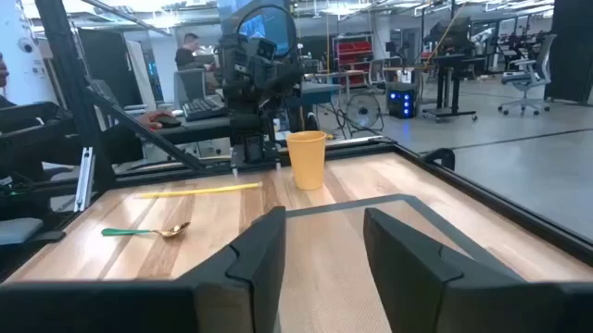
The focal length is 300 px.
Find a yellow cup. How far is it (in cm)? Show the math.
Location: (306, 141)
Edges: (306, 131), (306, 189)
Apparent size = 189 - 131 = 58 px
Real size ≈ 11.7 cm
Distance from the camera = focal length × real size / apparent size = 300 × 11.7 / 58 = 60.5 cm
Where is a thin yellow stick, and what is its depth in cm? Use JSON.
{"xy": [145, 195], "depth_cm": 64.2}
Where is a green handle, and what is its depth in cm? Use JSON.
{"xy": [107, 231], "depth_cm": 50.3}
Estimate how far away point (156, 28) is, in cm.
409.4
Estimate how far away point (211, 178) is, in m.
0.708
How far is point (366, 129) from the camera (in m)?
4.384
